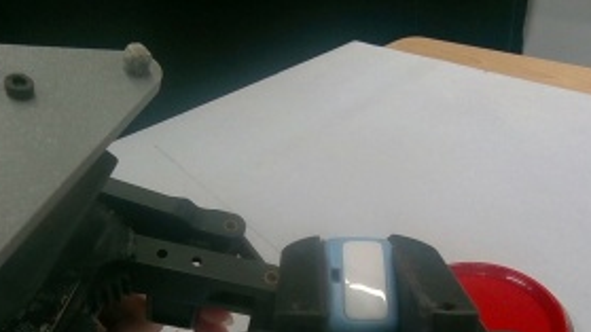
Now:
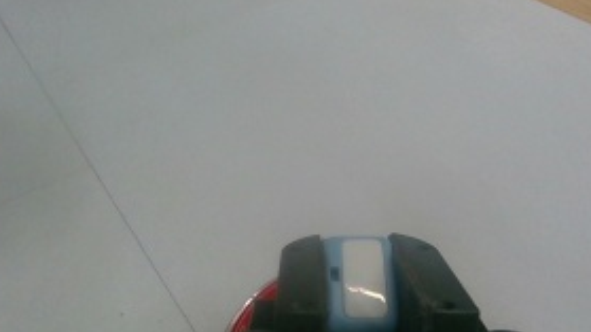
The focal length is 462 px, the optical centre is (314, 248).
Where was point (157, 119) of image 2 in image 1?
[296, 201]
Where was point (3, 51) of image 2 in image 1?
[175, 174]
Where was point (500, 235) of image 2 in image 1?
[560, 241]
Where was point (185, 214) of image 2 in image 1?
hidden
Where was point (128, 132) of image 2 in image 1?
[278, 212]
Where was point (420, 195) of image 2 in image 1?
[495, 224]
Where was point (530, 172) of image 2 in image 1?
[573, 199]
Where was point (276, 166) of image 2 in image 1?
[388, 219]
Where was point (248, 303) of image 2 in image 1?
hidden
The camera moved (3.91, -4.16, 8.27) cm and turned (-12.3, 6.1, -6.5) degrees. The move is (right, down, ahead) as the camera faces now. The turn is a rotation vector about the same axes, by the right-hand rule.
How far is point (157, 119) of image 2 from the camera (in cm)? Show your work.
In image 1: (296, 201)
Lens distortion: small
Without the rotation = (296, 201) rotated by (12.3, -6.1, 6.5) degrees = (256, 91)
Parallax in x = 256 - 157 = 99 px
Pixels from centre = 256 - 314 = -58 px
Depth = (focal length · move right - pixels from centre · move ahead) / parallax = (462 · 3.91 - (-58) · 8.27) / 99 = (1806.42 - (-479.66)) / 99 = 2286.08 / 99 = 23.1 cm
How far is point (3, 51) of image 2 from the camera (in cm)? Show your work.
In image 1: (175, 174)
Lens distortion: small
Without the rotation = (175, 174) rotated by (12.3, -6.1, 6.5) degrees = (124, 41)
Parallax in x = 124 - 3 = 121 px
Pixels from centre = 124 - 314 = -190 px
Depth = (focal length · move right - pixels from centre · move ahead) / parallax = (462 · 3.91 - (-190) · 8.27) / 121 = (1806.42 - (-1571.3)) / 121 = 3377.72 / 121 = 27.9 cm
